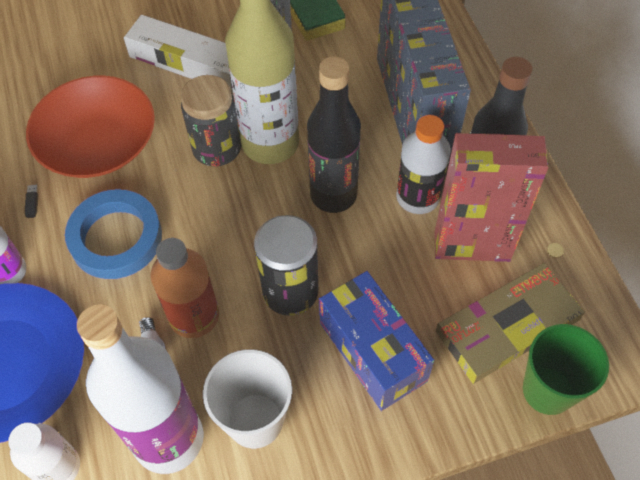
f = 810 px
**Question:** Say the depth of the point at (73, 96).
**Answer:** 107.3 cm.

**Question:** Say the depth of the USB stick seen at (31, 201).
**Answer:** 100.4 cm.

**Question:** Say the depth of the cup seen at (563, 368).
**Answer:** 88.2 cm.

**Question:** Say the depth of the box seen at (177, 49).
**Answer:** 108.8 cm.

